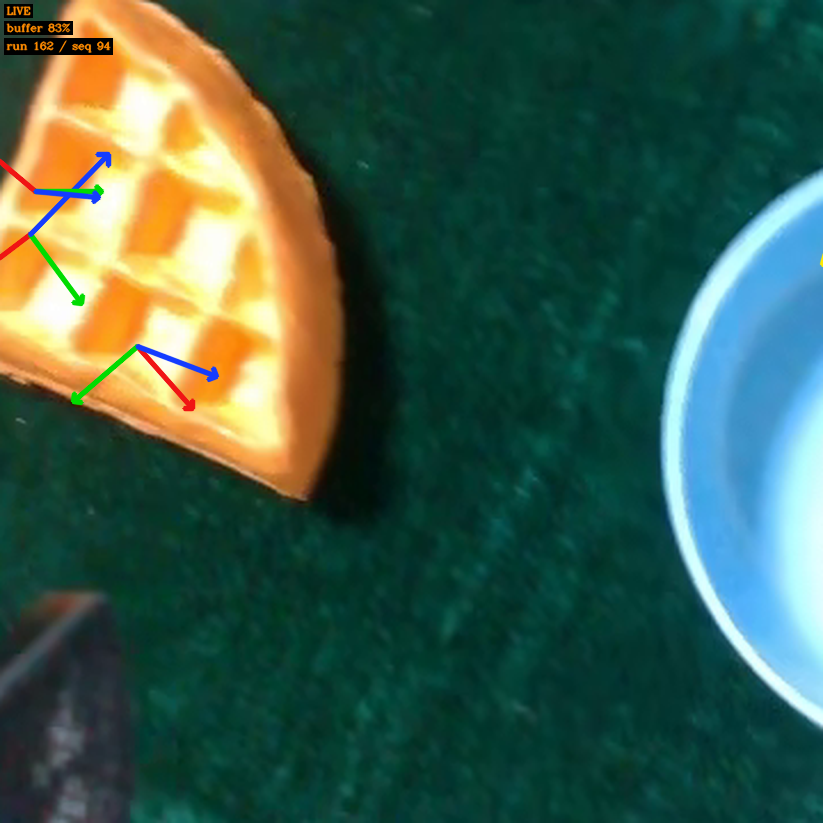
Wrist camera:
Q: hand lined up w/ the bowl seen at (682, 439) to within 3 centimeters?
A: No
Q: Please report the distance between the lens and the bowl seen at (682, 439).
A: The bowl seen at (682, 439) sits about 26.2 centimeters away.
